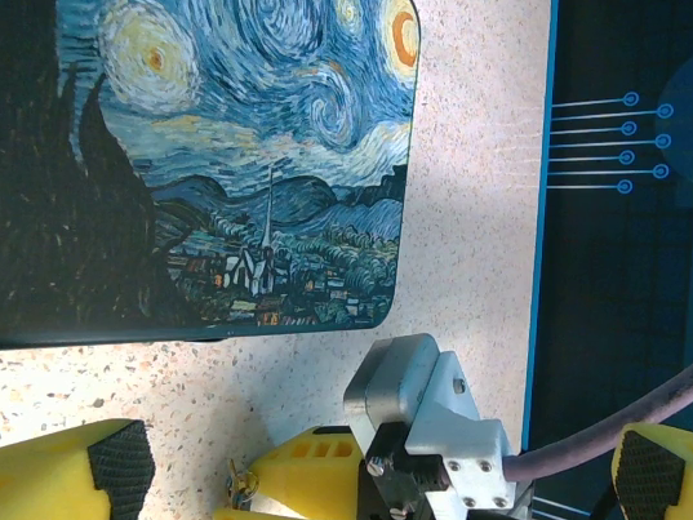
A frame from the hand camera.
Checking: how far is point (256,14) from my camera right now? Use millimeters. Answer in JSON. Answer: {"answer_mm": 131}
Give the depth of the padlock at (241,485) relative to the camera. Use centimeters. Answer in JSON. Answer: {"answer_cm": 23.7}
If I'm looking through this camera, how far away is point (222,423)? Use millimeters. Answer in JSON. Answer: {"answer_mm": 228}
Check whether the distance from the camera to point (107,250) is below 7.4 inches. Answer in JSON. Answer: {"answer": true}
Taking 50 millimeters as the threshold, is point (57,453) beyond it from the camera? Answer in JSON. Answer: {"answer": true}
